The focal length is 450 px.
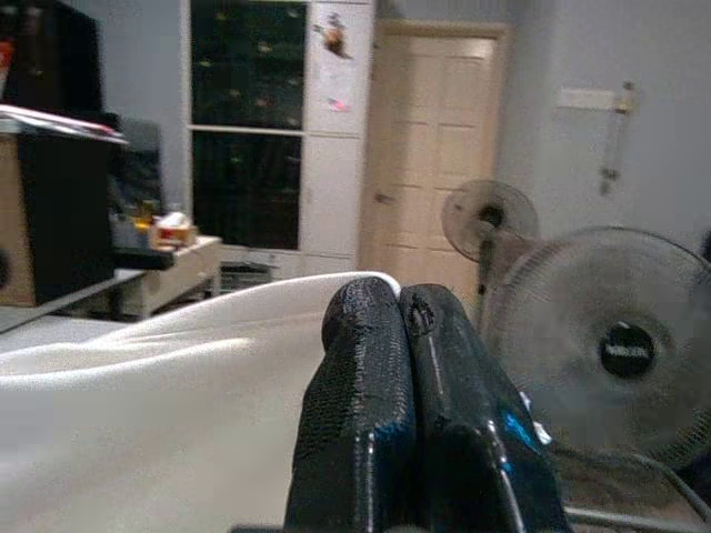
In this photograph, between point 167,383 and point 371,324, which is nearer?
point 371,324

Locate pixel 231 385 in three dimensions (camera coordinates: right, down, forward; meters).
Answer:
(-0.033, 0.031, 0.115)

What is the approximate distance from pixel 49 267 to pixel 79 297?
83 mm

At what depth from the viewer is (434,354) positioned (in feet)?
0.220

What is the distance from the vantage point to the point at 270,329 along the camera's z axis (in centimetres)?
11.8

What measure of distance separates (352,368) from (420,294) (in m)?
0.025

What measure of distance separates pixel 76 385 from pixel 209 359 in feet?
0.130

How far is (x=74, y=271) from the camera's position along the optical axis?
953 mm

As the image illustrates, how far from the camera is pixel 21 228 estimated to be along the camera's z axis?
0.829 m

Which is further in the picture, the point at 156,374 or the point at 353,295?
the point at 156,374

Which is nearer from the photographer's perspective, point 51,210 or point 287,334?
point 287,334

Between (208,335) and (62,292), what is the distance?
0.975m

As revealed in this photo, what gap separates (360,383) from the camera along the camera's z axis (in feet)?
0.202

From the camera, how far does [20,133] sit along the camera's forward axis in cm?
82.5

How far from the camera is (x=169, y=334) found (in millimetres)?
129

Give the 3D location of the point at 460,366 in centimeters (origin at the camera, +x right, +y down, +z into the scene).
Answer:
(1.4, 1.4, 6.4)

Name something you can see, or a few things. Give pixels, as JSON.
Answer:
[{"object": "shirt", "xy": [167, 434]}]

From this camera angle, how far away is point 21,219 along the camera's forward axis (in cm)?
82.7
